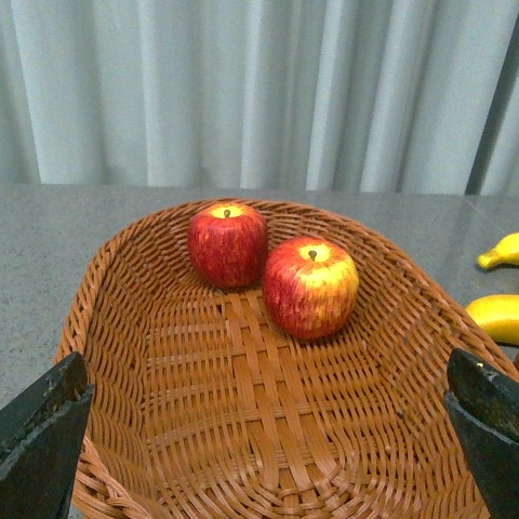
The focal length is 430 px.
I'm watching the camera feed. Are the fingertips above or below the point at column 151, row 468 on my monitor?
above

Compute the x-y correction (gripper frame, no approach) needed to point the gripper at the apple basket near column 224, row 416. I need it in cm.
left by 0.6 cm, then down by 14.1 cm

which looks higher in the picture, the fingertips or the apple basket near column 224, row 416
the fingertips

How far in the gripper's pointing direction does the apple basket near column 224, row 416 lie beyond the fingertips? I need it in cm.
10.3 cm

